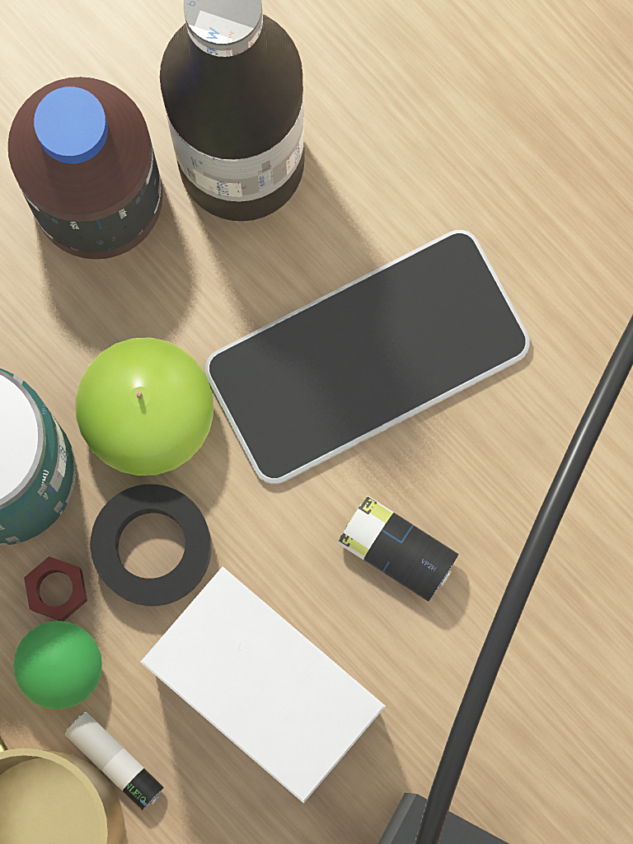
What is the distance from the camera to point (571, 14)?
1166 millimetres

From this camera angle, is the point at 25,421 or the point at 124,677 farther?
the point at 124,677

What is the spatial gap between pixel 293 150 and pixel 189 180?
6.1 centimetres

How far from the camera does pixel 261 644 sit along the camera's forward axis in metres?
1.03

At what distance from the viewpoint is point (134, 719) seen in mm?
1117

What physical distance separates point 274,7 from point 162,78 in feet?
0.55

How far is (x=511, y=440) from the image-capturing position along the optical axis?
1.14 meters

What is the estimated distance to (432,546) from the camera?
1105 mm

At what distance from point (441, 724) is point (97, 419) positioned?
211 mm

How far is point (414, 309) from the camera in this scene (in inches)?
44.74

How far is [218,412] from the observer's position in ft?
3.73

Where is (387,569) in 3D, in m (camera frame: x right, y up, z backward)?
(0.032, -0.067, -1.107)

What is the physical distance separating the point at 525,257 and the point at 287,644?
0.777 feet

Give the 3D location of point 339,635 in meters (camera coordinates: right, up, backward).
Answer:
(0.011, -0.098, -1.122)

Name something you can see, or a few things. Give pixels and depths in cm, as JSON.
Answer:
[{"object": "box", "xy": [263, 684], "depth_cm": 102.7}, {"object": "phone", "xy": [367, 356], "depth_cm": 113.3}]

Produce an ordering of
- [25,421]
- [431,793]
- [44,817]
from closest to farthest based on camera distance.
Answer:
[431,793] < [25,421] < [44,817]

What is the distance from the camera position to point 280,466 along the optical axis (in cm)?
112.6
